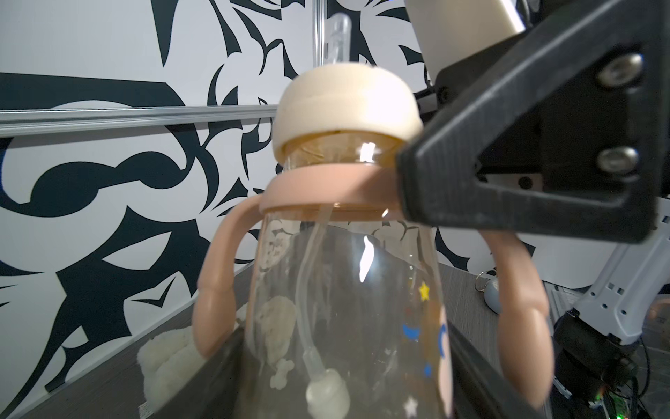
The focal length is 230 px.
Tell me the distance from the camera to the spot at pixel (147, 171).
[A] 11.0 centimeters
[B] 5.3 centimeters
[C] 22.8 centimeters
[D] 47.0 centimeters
D
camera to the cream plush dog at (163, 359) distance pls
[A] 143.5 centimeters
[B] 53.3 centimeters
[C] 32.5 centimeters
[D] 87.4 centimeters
C
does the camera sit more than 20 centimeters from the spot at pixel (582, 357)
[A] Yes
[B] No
A
